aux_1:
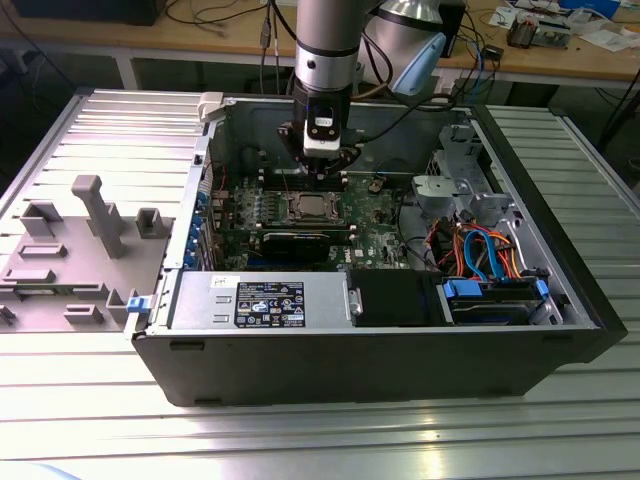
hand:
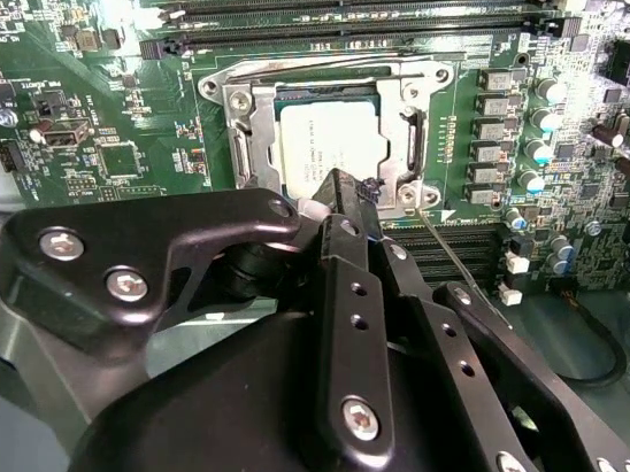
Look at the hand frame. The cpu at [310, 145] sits 18.9 centimetres from the camera.
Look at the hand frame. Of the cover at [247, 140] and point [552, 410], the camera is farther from the cover at [247, 140].
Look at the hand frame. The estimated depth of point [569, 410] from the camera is 9.1 centimetres.
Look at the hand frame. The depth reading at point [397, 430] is 7.3 centimetres.
